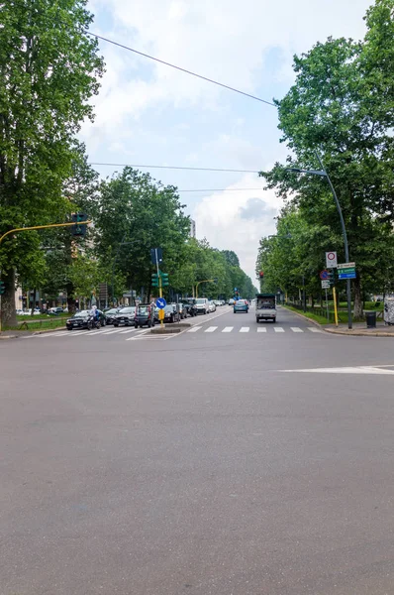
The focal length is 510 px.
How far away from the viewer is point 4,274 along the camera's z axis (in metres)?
35.0

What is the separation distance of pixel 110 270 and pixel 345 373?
1802 inches

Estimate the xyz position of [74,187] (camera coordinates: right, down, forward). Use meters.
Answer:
(-12.89, -11.53, 54.28)

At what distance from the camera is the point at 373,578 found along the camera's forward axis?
10.5 ft

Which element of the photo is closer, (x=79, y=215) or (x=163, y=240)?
(x=79, y=215)

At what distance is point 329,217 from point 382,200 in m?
3.51

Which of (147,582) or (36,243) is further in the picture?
(36,243)

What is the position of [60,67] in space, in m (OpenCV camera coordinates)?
(-8.78, -14.79, 33.22)

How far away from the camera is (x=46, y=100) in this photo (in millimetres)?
32250

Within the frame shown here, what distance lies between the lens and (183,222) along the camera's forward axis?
202ft

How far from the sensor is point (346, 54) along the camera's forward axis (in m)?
32.7

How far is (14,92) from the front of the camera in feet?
103

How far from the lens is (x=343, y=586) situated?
3.14 meters

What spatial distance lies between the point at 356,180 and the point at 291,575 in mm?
30210

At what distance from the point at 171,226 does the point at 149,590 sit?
56682mm

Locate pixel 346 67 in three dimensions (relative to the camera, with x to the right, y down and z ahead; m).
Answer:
(9.25, -14.13, 31.75)

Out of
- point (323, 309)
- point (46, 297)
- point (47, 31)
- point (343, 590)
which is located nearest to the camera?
point (343, 590)

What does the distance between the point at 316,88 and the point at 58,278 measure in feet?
105

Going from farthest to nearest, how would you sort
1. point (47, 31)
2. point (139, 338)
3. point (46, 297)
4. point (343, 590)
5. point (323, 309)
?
point (46, 297)
point (323, 309)
point (47, 31)
point (139, 338)
point (343, 590)

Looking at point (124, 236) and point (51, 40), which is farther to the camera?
point (124, 236)

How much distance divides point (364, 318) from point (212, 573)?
33.2m

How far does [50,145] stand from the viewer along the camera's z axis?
3372 centimetres

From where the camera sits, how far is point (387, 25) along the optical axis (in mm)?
31078
